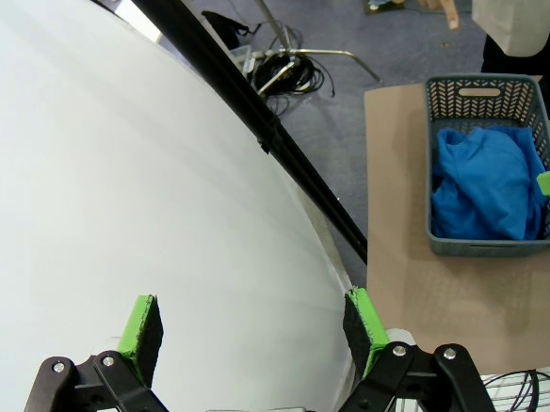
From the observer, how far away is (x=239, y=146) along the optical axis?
1.240 m

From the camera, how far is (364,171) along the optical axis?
162.4 centimetres

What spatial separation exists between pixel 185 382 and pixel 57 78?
1.641 feet

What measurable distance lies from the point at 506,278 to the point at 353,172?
1204 mm

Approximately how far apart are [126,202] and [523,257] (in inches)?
25.69

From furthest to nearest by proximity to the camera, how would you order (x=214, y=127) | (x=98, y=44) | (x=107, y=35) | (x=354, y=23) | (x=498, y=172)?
(x=354, y=23), (x=214, y=127), (x=107, y=35), (x=98, y=44), (x=498, y=172)

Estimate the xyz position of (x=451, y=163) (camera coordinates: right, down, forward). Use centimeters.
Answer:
(27.8, -6.7, 48.7)

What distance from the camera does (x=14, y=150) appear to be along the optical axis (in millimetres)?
315

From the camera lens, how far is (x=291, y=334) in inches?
30.72

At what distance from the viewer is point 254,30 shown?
2.405 m

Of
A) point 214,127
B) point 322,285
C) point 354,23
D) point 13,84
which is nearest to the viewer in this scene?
point 13,84

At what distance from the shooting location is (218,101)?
1.399 metres

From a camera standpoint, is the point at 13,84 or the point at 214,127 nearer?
the point at 13,84

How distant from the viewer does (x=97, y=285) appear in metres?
0.356

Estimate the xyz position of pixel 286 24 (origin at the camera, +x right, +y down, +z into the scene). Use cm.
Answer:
(9.0, -134.8, 229.9)

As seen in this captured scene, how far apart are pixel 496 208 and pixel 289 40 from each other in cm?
210.0

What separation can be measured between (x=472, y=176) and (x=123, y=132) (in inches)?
23.16

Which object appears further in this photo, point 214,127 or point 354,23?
point 354,23

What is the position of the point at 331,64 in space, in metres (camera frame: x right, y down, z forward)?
(0.353, -0.873, 1.967)

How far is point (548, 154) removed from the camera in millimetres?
416

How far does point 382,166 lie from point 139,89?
0.568 meters

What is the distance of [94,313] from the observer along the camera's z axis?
334mm
